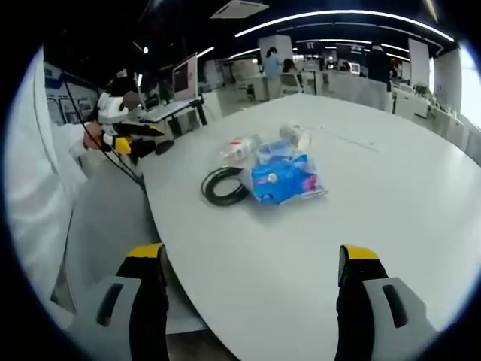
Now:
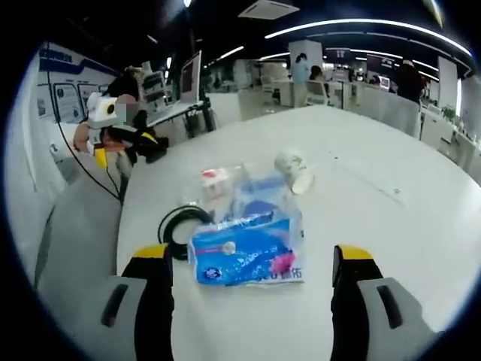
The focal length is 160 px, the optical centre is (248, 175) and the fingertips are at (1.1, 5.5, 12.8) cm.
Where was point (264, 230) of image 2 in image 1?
[291, 163]
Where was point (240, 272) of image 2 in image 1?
[284, 193]
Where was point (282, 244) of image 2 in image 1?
[306, 171]
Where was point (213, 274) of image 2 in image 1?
[267, 198]
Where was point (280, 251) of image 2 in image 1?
[306, 177]
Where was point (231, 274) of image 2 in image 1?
[279, 196]
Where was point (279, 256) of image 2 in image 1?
[306, 179]
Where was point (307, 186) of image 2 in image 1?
[307, 144]
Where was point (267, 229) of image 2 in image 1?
[294, 163]
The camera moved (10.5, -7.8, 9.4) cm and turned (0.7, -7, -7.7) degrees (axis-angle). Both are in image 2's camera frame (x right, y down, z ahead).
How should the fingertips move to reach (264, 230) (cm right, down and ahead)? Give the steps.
Same point in image 1: (291, 163)
Lens distortion: small
Corrected for the turn = (291, 163) rotated by (-0.7, 7, 7.7) degrees = (314, 172)
Shift in y = 172 - 230 = -58 px
Pixels from centre = 172 - 175 = -3 px
Depth = (focal length × move down - pixels from centre × move ahead) / shift = (160 × (-7.8) - (-3) × 9.4) / (-58) = (-1248 - (-28.2)) / (-58) = -1219.8 / (-58) = 21.0 cm
Right of the camera ≈ 2.1 cm
Down from the camera ≈ 7.5 cm
Offset = (right, down, depth) - fingertips = (2.1, 7.5, 21.0) - (1.1, 5.5, 12.8) = (1.0, 2.0, 8.2) cm
Between the fingers? no
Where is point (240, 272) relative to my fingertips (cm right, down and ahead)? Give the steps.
Same point in image 1: (284, 193)
Lens distortion: too large to triangulate
Depth by eye ≈ 17.5 cm
Right of the camera ≈ -1.1 cm
Down from the camera ≈ 12.3 cm
Offset = (right, down, depth) - fingertips = (-1.1, 12.3, 17.5) - (1.1, 5.5, 12.8) = (-2.2, 6.8, 4.7) cm
Between the fingers? no
